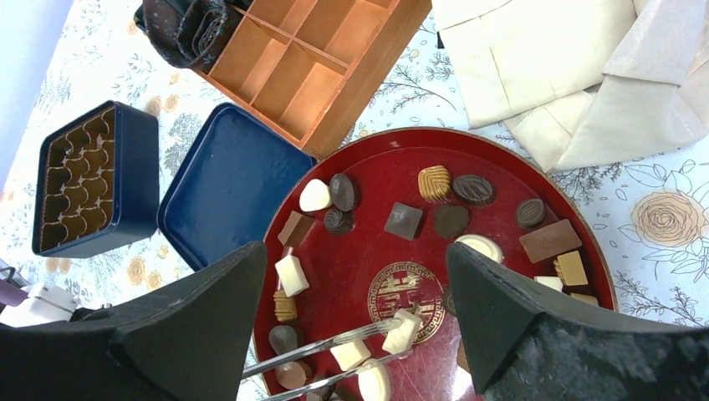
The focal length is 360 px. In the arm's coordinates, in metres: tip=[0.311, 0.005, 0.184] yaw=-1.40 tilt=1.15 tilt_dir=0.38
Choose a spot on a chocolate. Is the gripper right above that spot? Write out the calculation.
Chocolate: pixel (473, 190)
Where the gripper would land: (447, 267)
Offset right in the image ≈ 0.028 m
Offset up in the image ≈ 0.061 m
Image right, in the arm's axes = (cos(yaw), sin(yaw)) = (cos(-1.40), sin(-1.40)) = (0.170, -0.985)
Image up, in the arm's axes = (-sin(yaw), cos(yaw)) = (0.985, 0.170)
Move = offset right · image right + offset up · image up = 0.028 · (0.170, -0.985) + 0.061 · (0.985, 0.170) = (0.065, -0.017) m
New position = tip + move = (0.311, 0.005) + (0.065, -0.017) = (0.376, -0.012) m
Distance to move = √(0.065² + (-0.017)²) = 0.067 m
Lined up (within 0.02 m)? 0.067 ≥ 0.02, so no
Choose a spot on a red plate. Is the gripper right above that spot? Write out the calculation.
Red plate: pixel (375, 273)
Where the gripper would land: (447, 267)
Offset right in the image ≈ -0.065 m
Offset up in the image ≈ -0.003 m
Image right, in the arm's axes = (cos(yaw), sin(yaw)) = (cos(-1.40), sin(-1.40)) = (0.170, -0.985)
Image up, in the arm's axes = (-sin(yaw), cos(yaw)) = (0.985, 0.170)
Move = offset right · image right + offset up · image up = -0.065 · (0.170, -0.985) + (-0.003) · (0.985, 0.170) = (-0.014, 0.064) m
New position = tip + move = (0.311, 0.005) + (-0.014, 0.064) = (0.297, 0.069) m
Distance to move = √((-0.014)² + 0.064²) = 0.066 m
Lined up (within 0.02 m)? 0.066 ≥ 0.02, so no
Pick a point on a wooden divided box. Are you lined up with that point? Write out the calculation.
Wooden divided box: pixel (316, 38)
Where the gripper would land: (447, 267)
Offset right in the image ≈ -0.121 m
Offset up in the image ≈ 0.246 m
Image right, in the arm's axes = (cos(yaw), sin(yaw)) = (cos(-1.40), sin(-1.40)) = (0.170, -0.985)
Image up, in the arm's axes = (-sin(yaw), cos(yaw)) = (0.985, 0.170)
Move = offset right · image right + offset up · image up = -0.121 · (0.170, -0.985) + 0.246 · (0.985, 0.170) = (0.222, 0.161) m
New position = tip + move = (0.311, 0.005) + (0.222, 0.161) = (0.533, 0.166) m
Distance to move = √(0.222² + 0.161²) = 0.274 m
Lined up (within 0.02 m)? 0.274 ≥ 0.02, so no
